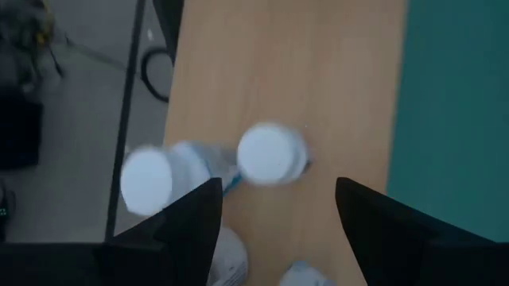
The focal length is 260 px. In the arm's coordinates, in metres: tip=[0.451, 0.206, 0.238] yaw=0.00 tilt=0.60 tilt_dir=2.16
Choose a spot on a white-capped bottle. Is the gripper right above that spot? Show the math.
White-capped bottle: at (270, 152)
Going straight down, the gripper lands at: (314, 186)
Gap right in the picture ≈ -0.015 m
Gap up in the picture ≈ 0.020 m
Picture right, in the arm's axes = (cos(yaw), sin(yaw)) = (cos(0.00), sin(0.00)) = (1.000, 0.000)
Picture up, in the arm's axes = (-sin(yaw), cos(yaw)) = (0.000, 1.000)
Move = gap right · picture right + gap up · picture up = -0.015 · (1.000, 0.000) + 0.020 · (0.000, 1.000) = (-0.015, 0.020) m
Target = tip + move = (0.451, 0.206) + (-0.015, 0.020) = (0.436, 0.226) m
Distance to move = √((-0.015)² + 0.020²) = 0.025 m
Lined up (within 0.02 m)? 0.025 ≥ 0.02, so no
